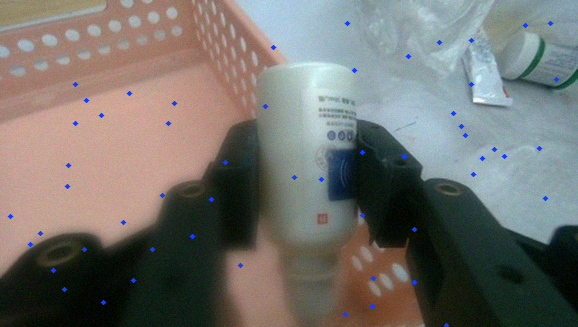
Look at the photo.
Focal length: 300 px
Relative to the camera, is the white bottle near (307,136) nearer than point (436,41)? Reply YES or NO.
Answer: YES.
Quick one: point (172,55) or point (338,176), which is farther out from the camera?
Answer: Probably point (172,55).
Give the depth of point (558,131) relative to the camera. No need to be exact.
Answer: Maybe 0.25 meters.
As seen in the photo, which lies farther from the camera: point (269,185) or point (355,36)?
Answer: Point (355,36) is the farther one.
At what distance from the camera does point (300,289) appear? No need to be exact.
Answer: Somewhere near 0.09 meters.
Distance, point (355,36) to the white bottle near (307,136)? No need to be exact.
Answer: approx 0.26 meters
